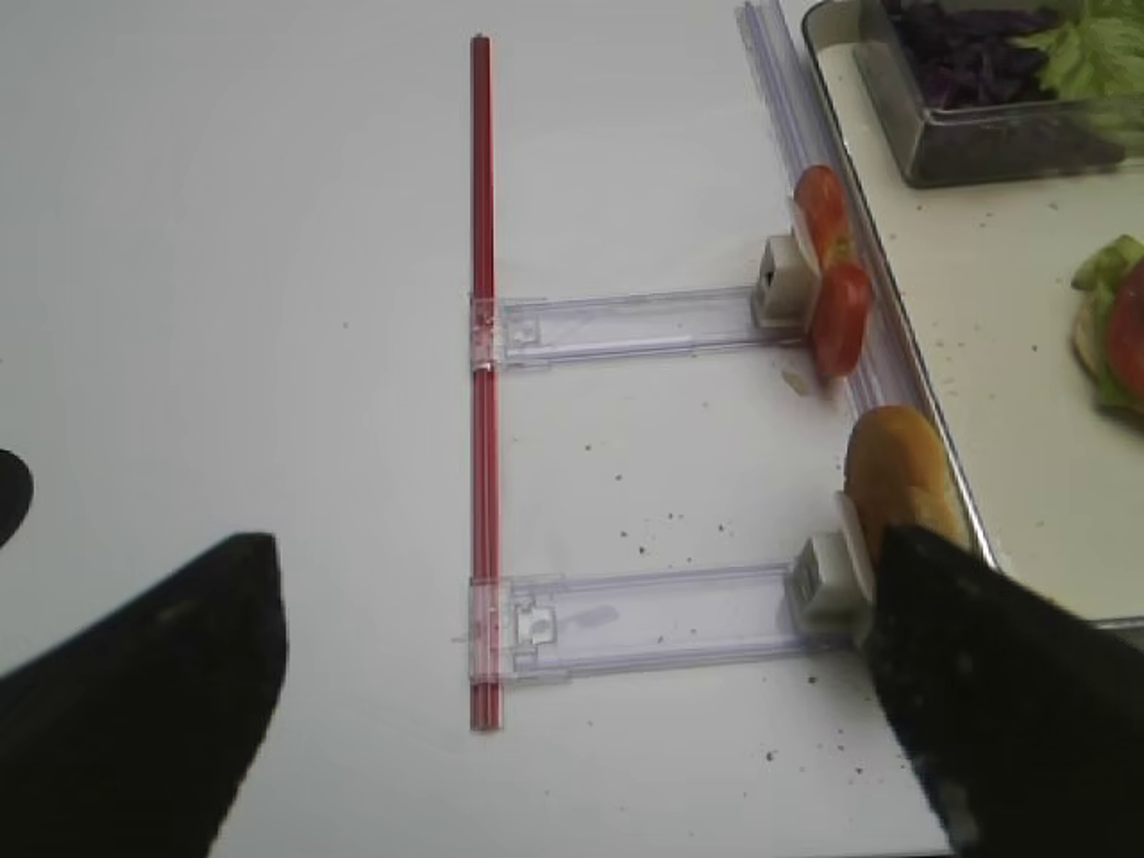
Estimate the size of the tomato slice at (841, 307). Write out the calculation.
True size ≈ 4.8 cm
Edges: (827, 378), (851, 263)
Size in pixels = √((851 − 827)² + (378 − 263)²) = 117 px
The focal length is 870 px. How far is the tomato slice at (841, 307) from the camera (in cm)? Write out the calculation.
Depth = focal length × true size ÷ size in pixels = 870 × 4.8 ÷ 117 = 35.7 cm
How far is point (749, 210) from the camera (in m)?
0.444
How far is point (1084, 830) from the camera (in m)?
0.066
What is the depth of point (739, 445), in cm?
37.0
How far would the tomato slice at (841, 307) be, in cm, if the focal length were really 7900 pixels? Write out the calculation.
Depth = focal length × true size ÷ size in pixels = 7900 × 4.8 ÷ 117 = 324.1 cm
